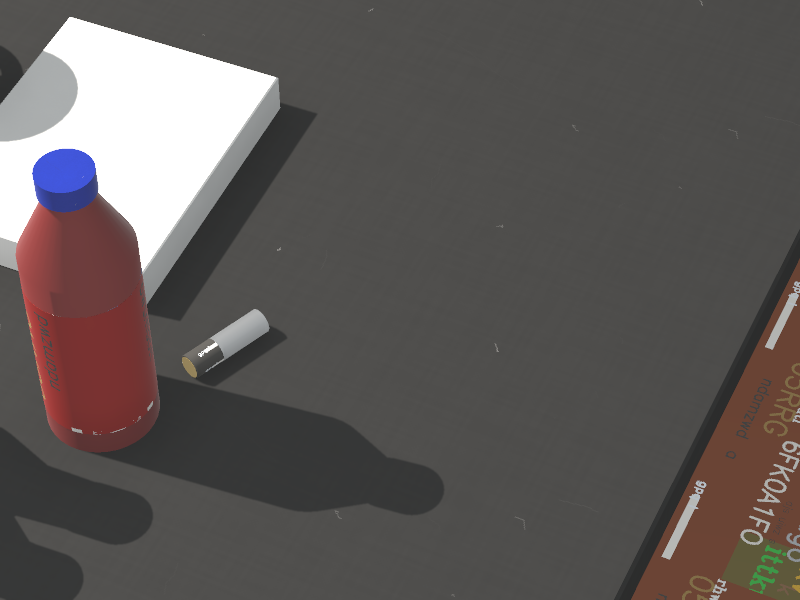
How far does the bottle located at <86, 309> sit from the box located at <133, 132>?
0.23 metres
Is the bottle located at <86, 309> at less than 2 metres from the camera? Return a boolean.
true
how far between the battery located at <225, 343> and pixel <781, 406>
1.06 metres
What's the distance from my viewpoint to the battery located at <225, 343>?
1.25 metres
